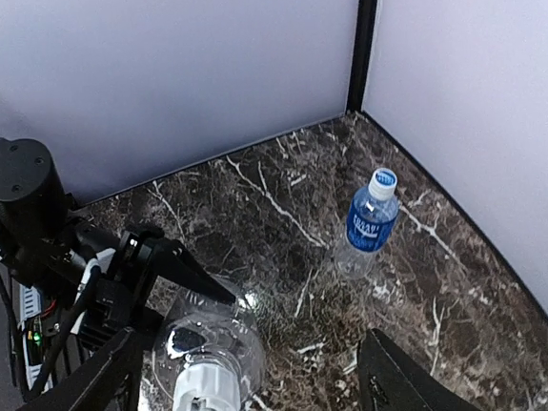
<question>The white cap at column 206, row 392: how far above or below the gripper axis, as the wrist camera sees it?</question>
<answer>The TCP, moving up or down in the tool frame to center on the white cap at column 206, row 392, needs to go 53 mm down.</answer>
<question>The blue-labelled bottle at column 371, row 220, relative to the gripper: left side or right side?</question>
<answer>The lateral correction needed for the blue-labelled bottle at column 371, row 220 is to the right.</answer>
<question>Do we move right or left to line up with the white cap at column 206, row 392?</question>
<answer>The white cap at column 206, row 392 is positioned to the gripper's left.</answer>
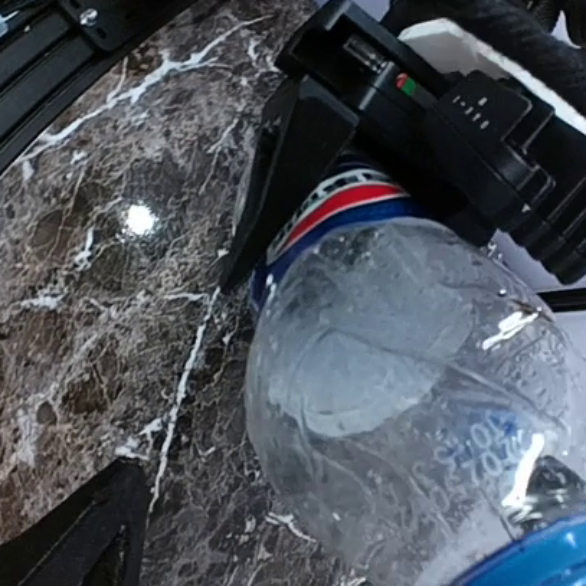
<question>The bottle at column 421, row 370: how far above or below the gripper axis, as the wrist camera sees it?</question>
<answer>The TCP, moving up or down in the tool frame to center on the bottle at column 421, row 370, needs to go 40 mm up.</answer>
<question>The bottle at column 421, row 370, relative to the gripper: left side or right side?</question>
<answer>The lateral correction needed for the bottle at column 421, row 370 is to the right.</answer>
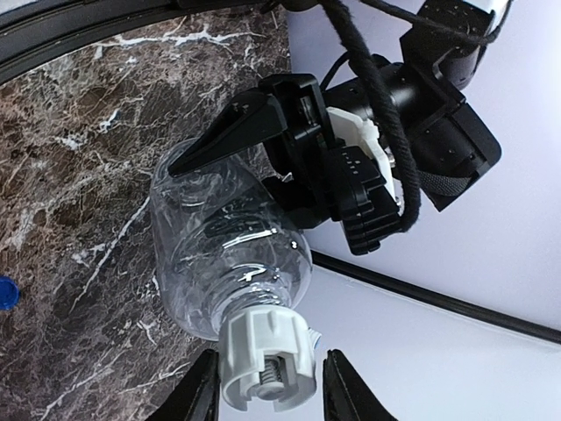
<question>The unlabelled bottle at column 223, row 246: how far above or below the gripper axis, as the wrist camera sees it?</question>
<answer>The TCP, moving up or down in the tool frame to center on the unlabelled bottle at column 223, row 246, needs to go 16 mm up.</answer>
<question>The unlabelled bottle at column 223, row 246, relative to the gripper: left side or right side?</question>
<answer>The lateral correction needed for the unlabelled bottle at column 223, row 246 is to the left.</answer>
